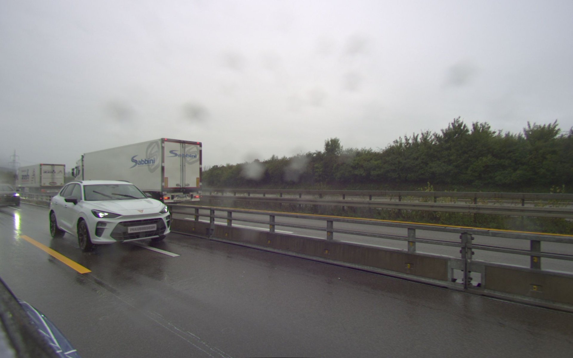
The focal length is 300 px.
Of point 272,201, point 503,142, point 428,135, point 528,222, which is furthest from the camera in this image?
point 428,135

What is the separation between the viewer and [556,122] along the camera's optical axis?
28.7 metres

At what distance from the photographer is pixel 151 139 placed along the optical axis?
1607 cm

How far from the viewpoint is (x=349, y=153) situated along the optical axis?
44412 millimetres

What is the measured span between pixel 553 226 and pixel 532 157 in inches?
1004

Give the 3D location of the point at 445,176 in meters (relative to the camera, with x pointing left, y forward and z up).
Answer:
(-18.21, 33.14, 0.14)

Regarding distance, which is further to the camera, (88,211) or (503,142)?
(503,142)

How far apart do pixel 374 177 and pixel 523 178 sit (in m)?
14.7

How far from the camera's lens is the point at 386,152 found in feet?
131

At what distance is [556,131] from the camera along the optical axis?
28.6 m

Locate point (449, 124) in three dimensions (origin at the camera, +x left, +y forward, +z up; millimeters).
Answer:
(-19647, 35004, 6111)

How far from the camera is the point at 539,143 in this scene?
2842 centimetres

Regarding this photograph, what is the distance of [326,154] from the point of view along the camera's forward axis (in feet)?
151

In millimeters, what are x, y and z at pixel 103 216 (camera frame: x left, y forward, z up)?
(4130, 6867, -863)

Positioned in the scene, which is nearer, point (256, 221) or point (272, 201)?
point (256, 221)

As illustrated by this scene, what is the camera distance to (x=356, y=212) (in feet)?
45.5

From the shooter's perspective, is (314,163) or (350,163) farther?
(314,163)

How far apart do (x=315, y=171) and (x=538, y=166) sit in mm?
25454

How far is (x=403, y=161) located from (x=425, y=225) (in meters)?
27.2

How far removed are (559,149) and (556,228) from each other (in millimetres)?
25913

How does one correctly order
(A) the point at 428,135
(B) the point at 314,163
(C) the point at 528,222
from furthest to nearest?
(B) the point at 314,163, (A) the point at 428,135, (C) the point at 528,222

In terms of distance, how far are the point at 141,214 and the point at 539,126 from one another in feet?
123

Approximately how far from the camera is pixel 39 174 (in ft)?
122
